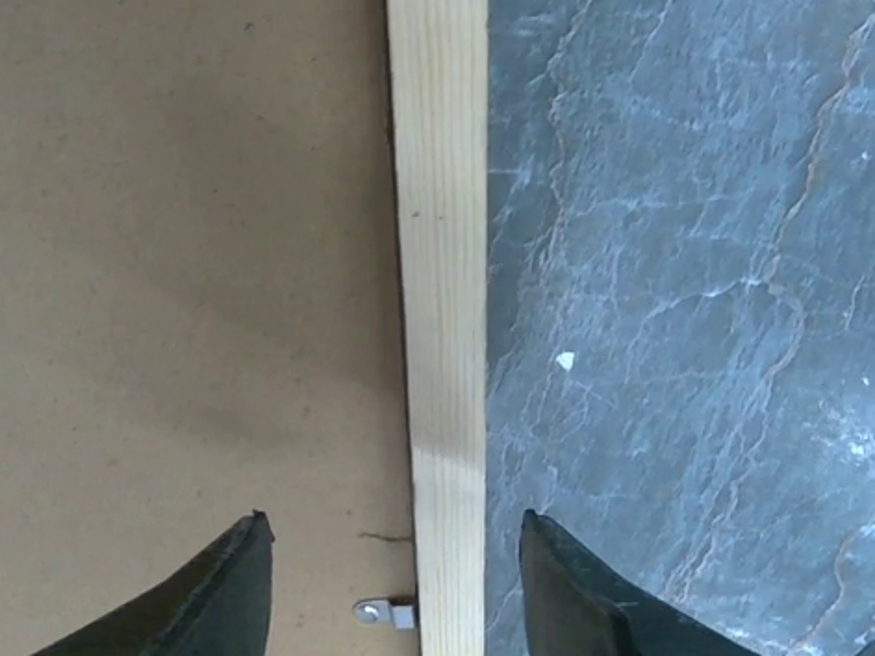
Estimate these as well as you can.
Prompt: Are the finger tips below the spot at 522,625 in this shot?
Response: No

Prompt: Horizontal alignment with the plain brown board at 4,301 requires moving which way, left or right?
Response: Left

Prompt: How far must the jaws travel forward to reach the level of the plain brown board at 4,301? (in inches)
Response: 1.8 inches

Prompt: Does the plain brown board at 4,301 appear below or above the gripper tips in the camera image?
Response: Above

